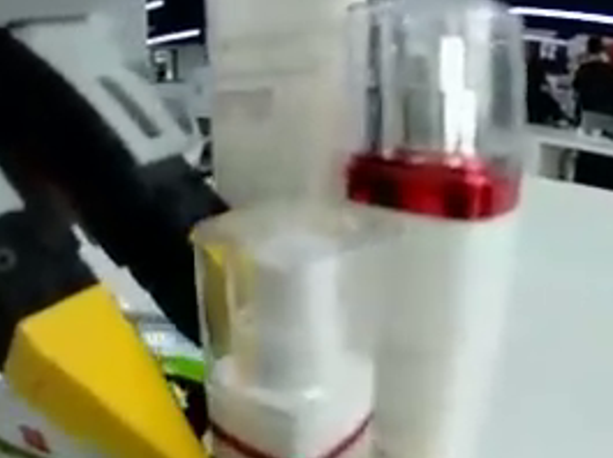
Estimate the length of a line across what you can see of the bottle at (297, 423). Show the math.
Real size: about 3.1 cm
Edges: (212, 425), (369, 422)
Size in pixels = sqrt((369 - 212)^2 + (425 - 422)^2) = 157 px
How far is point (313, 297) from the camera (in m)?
0.078
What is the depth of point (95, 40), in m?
0.127
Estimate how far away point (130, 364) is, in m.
0.086
